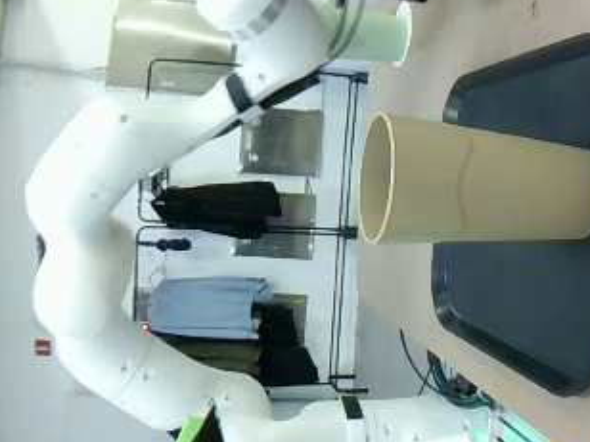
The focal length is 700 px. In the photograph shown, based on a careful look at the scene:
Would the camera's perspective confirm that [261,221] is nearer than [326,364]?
Yes

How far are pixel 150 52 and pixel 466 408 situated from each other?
3.62 meters

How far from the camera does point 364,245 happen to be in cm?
109.6

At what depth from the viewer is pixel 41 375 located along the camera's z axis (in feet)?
13.64

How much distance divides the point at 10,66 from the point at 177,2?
1132 mm

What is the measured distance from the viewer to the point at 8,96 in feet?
13.49

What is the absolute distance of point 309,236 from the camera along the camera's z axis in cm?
431.3

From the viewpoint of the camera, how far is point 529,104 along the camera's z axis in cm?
55.9

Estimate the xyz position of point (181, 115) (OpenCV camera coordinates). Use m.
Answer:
(-0.131, -0.118, 0.777)

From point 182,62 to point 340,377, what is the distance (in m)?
2.20

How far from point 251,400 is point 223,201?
10.077 feet

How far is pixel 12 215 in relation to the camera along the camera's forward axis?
162.35 inches

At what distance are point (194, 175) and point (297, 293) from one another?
3.188ft

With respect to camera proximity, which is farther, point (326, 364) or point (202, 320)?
point (326, 364)

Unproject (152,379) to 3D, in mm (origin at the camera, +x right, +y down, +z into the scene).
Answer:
(-192, 208, 895)

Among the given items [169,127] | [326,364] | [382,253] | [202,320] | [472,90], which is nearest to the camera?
[472,90]

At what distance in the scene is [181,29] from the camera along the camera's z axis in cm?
414.7

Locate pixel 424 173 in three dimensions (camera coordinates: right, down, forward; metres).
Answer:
(0.077, -0.029, 0.411)

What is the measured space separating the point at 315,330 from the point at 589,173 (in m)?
3.97

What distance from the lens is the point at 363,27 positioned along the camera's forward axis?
0.94m

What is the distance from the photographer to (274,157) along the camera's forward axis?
4249 mm

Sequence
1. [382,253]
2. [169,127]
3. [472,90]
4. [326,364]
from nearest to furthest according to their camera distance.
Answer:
[472,90]
[169,127]
[382,253]
[326,364]
